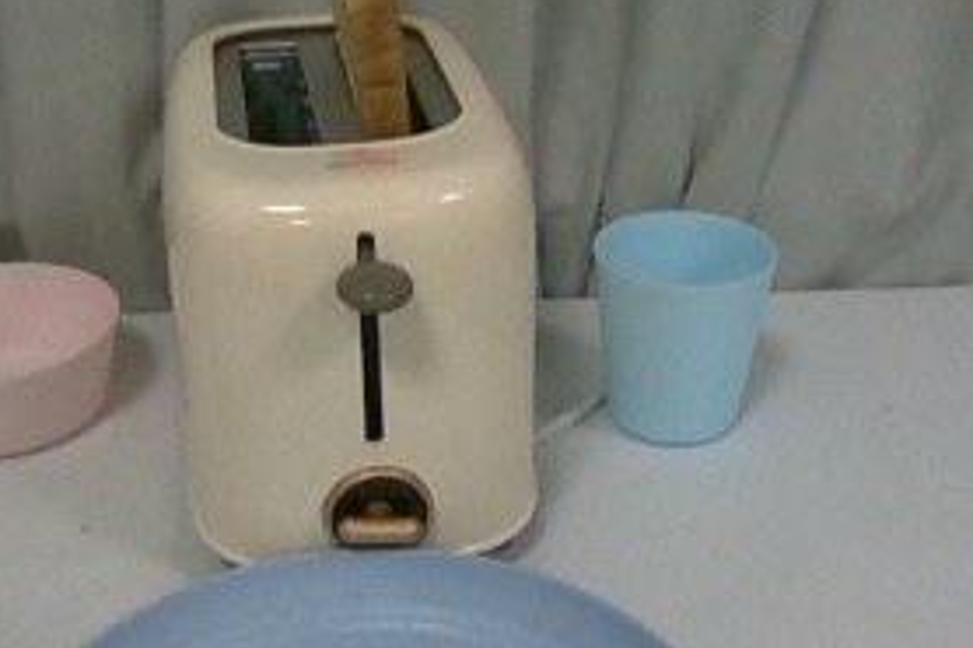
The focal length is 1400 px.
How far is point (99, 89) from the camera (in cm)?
63.7
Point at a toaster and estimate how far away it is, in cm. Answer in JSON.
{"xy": [355, 281], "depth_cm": 44.0}
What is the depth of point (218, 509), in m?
0.513
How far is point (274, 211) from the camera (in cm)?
45.1
